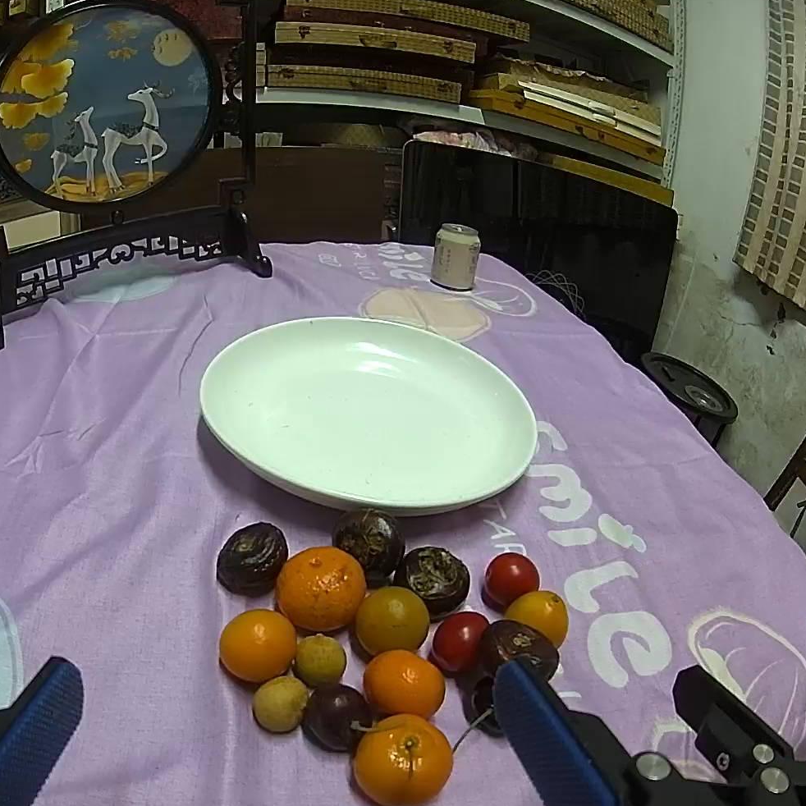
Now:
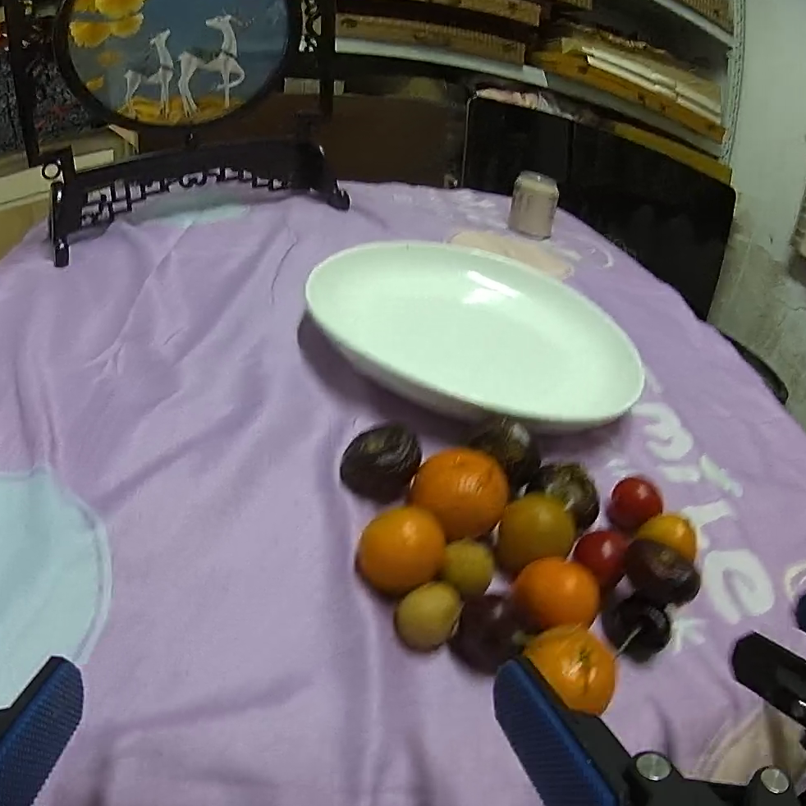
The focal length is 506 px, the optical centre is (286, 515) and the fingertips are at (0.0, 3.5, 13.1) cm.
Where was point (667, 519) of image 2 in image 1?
[539, 595]
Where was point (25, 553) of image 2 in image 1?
out of view
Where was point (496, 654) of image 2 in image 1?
[337, 740]
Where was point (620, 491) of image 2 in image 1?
[493, 568]
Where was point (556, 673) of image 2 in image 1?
[383, 760]
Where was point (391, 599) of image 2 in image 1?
[250, 689]
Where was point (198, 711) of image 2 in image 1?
[89, 782]
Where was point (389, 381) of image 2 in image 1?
[269, 477]
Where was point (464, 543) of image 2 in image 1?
[316, 638]
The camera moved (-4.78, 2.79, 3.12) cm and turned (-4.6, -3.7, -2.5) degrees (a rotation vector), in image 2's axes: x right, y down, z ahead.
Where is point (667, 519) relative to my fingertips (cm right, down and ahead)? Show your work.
In image 1: (539, 595)
Lens distortion: too large to triangulate
Depth by eye: about 20.0 cm
Right of the camera: about 19.0 cm
Down from the camera: about 0.2 cm
Offset = (right, down, depth) - fingertips = (19.0, 0.2, 20.0) - (0.0, 3.5, 13.1) = (19.0, -3.3, 6.9) cm
Between the fingers? no
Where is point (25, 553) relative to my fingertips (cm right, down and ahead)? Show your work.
In image 1: out of view, so can't triangulate
Depth by eye: about 21.6 cm
Right of the camera: about -12.4 cm
Down from the camera: about 1.8 cm
Offset = (right, down, depth) - fingertips = (-12.4, 1.8, 21.6) - (0.0, 3.5, 13.1) = (-12.4, -1.7, 8.5) cm
Between the fingers? no
